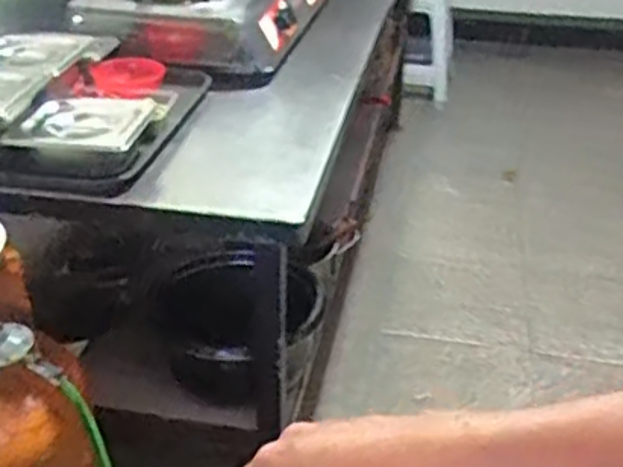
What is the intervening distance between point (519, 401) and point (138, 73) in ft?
3.969

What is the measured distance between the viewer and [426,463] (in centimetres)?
42.1

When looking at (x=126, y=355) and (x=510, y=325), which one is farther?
(x=510, y=325)

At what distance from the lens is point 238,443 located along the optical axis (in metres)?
1.272

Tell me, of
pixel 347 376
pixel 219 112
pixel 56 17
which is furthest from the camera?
pixel 347 376

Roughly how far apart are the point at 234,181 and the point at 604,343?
134.0 centimetres

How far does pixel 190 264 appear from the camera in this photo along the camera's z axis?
120.3cm

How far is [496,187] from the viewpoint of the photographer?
9.267 ft

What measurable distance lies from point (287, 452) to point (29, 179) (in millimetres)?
793

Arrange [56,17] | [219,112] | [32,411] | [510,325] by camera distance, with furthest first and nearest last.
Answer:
[510,325] > [56,17] > [219,112] > [32,411]

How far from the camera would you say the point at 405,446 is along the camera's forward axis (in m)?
0.428

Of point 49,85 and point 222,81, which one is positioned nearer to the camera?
point 49,85

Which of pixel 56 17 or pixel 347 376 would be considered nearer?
pixel 56 17

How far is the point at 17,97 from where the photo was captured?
1.167 m

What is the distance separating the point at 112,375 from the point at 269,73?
1.874 feet

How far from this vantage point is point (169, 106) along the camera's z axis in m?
1.252

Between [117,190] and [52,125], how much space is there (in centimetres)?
14.6

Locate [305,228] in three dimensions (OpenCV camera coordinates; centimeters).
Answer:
(-0.8, -0.7, 106.1)

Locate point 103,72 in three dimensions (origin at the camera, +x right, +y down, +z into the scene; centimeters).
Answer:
(-33.6, -26.2, 136.0)

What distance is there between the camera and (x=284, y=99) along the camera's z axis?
54.83 inches

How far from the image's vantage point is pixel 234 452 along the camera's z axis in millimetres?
1247

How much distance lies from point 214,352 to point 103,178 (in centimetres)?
34.4

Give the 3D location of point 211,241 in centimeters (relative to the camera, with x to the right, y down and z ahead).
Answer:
(-13.5, 1.1, 113.6)
